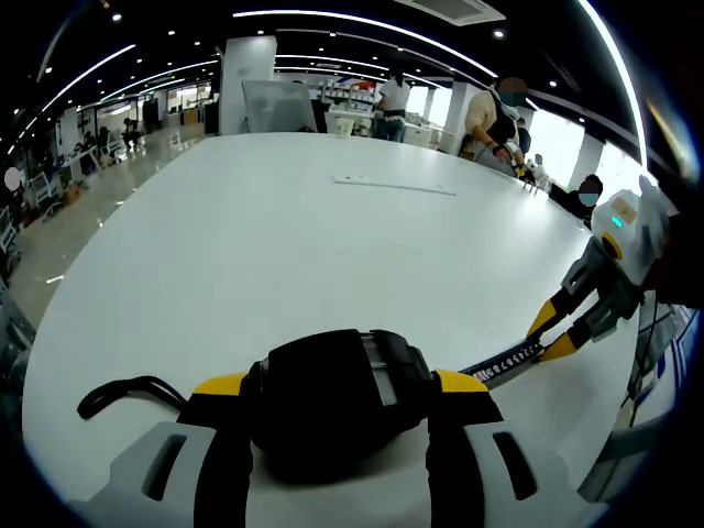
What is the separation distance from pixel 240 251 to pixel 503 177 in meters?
1.367

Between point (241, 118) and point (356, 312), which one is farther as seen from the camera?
point (241, 118)

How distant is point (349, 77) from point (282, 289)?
6544 millimetres

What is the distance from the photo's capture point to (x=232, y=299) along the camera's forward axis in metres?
0.193

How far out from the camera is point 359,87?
4.507 metres

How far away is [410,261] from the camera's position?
0.275 metres

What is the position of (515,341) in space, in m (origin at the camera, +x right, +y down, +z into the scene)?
(0.184, 0.080, 0.197)

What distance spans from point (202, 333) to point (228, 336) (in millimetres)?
24

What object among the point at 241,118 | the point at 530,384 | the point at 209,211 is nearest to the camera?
the point at 530,384

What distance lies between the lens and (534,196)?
918 mm

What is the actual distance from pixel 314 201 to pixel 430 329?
0.854 ft

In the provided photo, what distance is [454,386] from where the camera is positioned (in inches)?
3.28

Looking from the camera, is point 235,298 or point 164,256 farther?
point 164,256

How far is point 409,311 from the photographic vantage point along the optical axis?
21.4 cm

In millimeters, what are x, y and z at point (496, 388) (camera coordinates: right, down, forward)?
(133, 107, 156)

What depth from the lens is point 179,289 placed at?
0.188 m

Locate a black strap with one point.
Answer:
(131, 384)

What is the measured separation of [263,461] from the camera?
0.100 m
